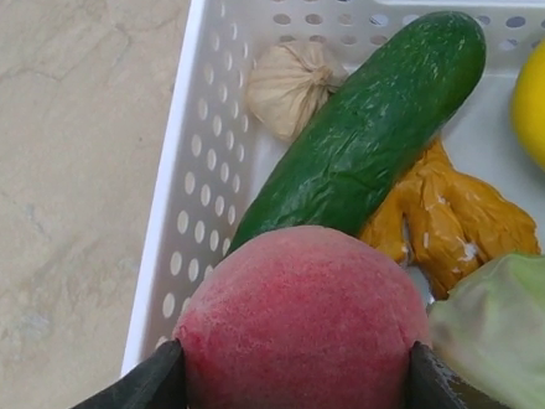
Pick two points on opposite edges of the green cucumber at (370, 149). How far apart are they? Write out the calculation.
True span ≈ 4.0 cm
Edges: (321, 110), (400, 174)
Apparent span = √((400 - 321)² + (174 - 110)²) = 102 px
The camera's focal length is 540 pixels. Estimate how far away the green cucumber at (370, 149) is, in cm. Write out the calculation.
Depth = focal length · true span / apparent span = 540 · 4.0 / 102 = 21.2 cm
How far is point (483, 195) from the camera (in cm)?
23.1
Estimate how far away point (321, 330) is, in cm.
13.0
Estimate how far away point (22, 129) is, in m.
0.296
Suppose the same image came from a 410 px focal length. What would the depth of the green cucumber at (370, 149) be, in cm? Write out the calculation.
Depth = focal length · true span / apparent span = 410 · 4.0 / 102 = 16.1 cm
